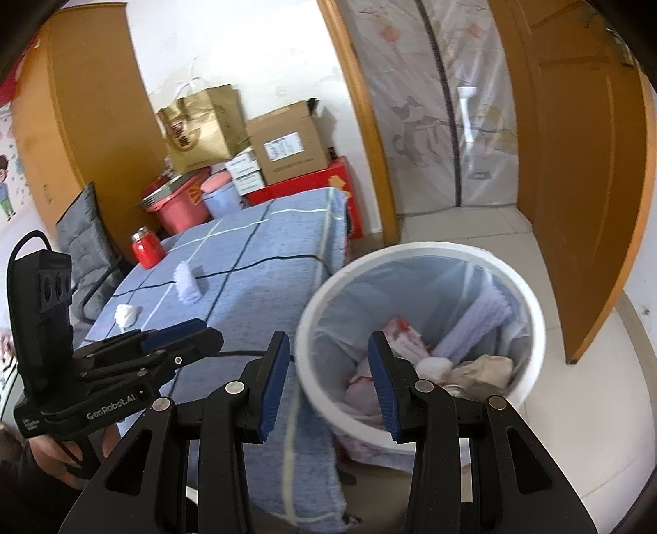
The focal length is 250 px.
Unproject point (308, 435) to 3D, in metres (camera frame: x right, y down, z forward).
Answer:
(-0.015, 0.138, 0.188)

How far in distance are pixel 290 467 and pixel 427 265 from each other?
0.877 ft

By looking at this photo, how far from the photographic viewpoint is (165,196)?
32.65 inches

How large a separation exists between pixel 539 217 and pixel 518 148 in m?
0.431

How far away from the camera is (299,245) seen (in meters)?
0.382

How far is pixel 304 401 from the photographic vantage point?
207mm

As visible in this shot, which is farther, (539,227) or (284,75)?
(539,227)

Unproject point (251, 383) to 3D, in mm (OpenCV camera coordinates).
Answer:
(-27, 38, 82)

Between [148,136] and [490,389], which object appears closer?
[490,389]

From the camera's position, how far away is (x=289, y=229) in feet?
1.411

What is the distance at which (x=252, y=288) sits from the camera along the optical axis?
0.328m

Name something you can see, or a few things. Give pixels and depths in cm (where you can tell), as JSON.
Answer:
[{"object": "grey chair", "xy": [82, 242]}, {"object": "crumpled white tissue", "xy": [125, 315], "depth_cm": 35.5}, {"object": "red jar", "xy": [144, 247], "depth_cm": 53.7}]

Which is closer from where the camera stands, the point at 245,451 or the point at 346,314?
the point at 245,451

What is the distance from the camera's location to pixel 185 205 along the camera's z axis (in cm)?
90.6

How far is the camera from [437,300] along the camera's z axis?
30.7 cm

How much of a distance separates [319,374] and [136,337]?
165mm

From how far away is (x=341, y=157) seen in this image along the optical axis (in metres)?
0.927

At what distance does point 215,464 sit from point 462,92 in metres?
1.412
